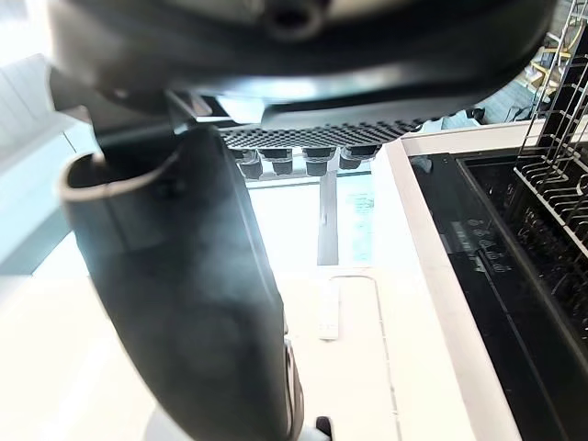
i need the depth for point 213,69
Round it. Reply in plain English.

Depth: 4 cm.

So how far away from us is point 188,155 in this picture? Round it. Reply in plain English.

Maybe 5 cm.

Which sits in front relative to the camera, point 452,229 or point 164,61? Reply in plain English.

Point 164,61 is in front.

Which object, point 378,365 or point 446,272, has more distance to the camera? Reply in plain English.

It would be point 378,365.

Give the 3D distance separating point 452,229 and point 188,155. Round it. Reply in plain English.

About 51 cm apart.

